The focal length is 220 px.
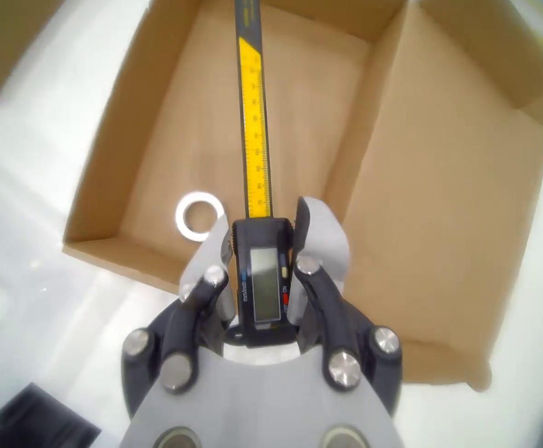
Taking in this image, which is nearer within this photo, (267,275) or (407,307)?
(267,275)

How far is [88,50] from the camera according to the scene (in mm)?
230

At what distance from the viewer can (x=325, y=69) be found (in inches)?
9.56

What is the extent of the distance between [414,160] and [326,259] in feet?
0.510

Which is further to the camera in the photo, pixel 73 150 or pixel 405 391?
pixel 405 391

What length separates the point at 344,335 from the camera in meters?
0.066

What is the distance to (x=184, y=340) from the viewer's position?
0.213 feet

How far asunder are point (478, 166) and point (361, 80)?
0.155 meters

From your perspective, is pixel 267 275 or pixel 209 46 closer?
pixel 267 275

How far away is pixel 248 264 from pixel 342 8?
28.6cm

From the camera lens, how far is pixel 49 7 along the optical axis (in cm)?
21.9

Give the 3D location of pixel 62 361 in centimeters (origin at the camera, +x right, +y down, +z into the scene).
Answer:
(-24.0, 15.8, 23.2)

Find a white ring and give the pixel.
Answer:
(199, 216)

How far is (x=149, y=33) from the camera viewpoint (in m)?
0.182

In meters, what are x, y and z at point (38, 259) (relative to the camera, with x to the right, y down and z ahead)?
(-0.260, 0.041, 0.228)

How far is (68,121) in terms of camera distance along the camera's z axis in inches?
9.03

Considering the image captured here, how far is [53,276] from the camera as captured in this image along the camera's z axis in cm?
23.0

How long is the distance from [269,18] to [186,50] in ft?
0.331

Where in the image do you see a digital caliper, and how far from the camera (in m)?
(253, 170), 0.122 m
